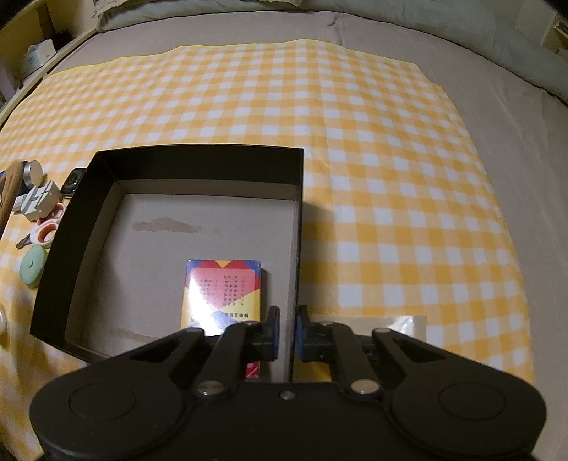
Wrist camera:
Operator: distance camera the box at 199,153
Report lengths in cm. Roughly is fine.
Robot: 20 cm
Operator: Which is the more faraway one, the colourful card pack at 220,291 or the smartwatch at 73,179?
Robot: The smartwatch
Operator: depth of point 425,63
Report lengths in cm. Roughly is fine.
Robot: 44 cm
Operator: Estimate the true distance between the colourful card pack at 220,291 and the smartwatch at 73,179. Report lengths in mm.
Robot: 272 mm
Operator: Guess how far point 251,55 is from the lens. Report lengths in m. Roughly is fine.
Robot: 0.40 m
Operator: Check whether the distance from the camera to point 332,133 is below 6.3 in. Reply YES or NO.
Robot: NO
